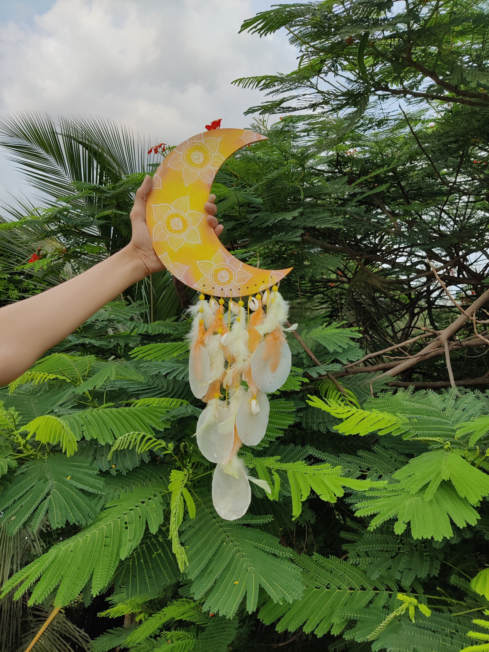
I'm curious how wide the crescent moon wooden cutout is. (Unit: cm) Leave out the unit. 23.3
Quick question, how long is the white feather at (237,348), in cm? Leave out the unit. 10.9
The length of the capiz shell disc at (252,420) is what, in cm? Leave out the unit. 7.4
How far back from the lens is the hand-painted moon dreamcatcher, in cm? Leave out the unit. 73.5
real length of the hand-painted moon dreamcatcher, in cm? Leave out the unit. 54.4
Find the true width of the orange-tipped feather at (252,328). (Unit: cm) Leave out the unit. 2.3
